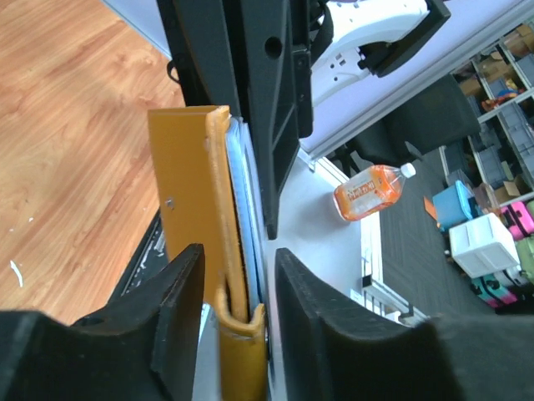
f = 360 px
Prompt: When the orange bottle is moved to the tan leather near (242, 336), is the motion up or down in the image? Return JSON.
Response: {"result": "down"}

Prompt: Left or right: which way does the tan leather travel to reach the orange bottle in this shot? Return JSON.
Response: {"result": "right"}

Prompt: depth check: moving the tan leather to the orange bottle, does it go closer to the camera or farther from it? Return JSON.
Response: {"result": "farther"}

